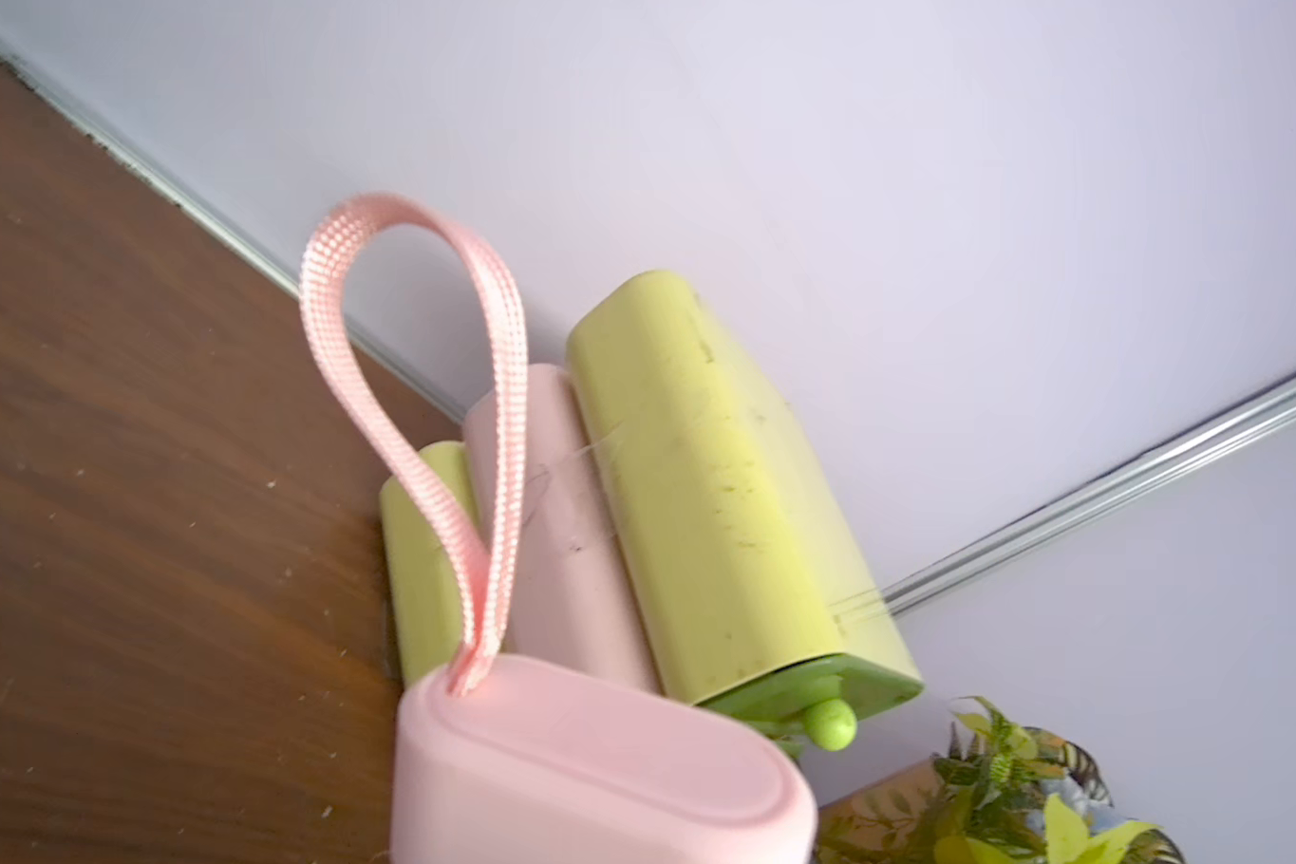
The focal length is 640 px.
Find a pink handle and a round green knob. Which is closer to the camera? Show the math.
Pink handle: pixel (361, 216), depth ≈ 8.9 cm
Round green knob: pixel (829, 719), depth ≈ 28.9 cm
Depths: 8.9 < 28.9
Closer to the camera: pink handle
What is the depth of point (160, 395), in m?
0.325
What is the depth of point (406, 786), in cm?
7.4
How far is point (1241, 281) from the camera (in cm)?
58.5
